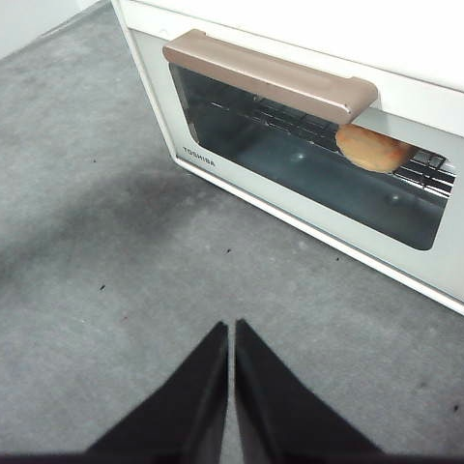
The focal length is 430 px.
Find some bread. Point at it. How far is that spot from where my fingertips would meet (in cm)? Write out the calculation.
Where the fingertips would meet: at (232, 335), depth ≈ 12.3 cm
Bread: at (374, 152), depth ≈ 29.2 cm
Ahead = object depth - fingertip depth = 29.2 - 12.3 = 16.9 cm
Right of the fingertips ≈ 9.6 cm
Down from the fingertips ≈ -8.2 cm
Distance = sqrt(ahead^2 + right^2 + down^2) = sqrt(16.9^2 + 9.6^2 + (-8.2)^2) = 21.1 cm
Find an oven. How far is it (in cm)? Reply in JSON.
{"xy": [263, 115], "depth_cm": 47.3}
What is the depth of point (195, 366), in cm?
9.4
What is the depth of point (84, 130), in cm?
56.0
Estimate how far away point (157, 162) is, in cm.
50.0
